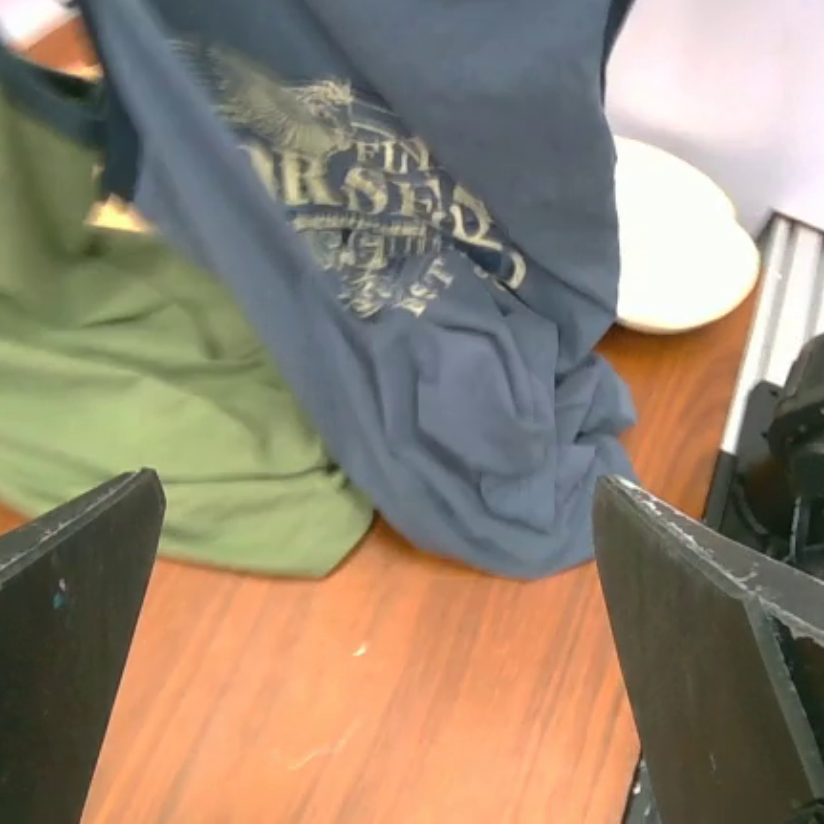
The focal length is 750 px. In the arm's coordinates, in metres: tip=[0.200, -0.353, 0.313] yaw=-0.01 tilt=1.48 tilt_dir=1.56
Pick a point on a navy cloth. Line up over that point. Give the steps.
Navy cloth: pixel (389, 67)
Spot straight below the gripper: (350, 757)
Gap right in the image ≈ 0.001 m
Gap up in the image ≈ 0.232 m
Image right, in the arm's axes = (cos(yaw), sin(yaw)) = (cos(-0.01), sin(-0.01)) = (1.000, -0.010)
Image up, in the arm's axes = (-sin(yaw), cos(yaw)) = (0.010, 1.000)
Move = gap right * image right + gap up * image up = 0.001 * (1.000, -0.010) + 0.232 * (0.010, 1.000) = (0.003, 0.232) m
New position = tip + move = (0.200, -0.353) + (0.003, 0.232) = (0.203, -0.121) m
Distance to move = sqrt(0.003^2 + 0.232^2) = 0.232 m
Already lined up (within 0.02 m)? 0.232 >= 0.02, so no
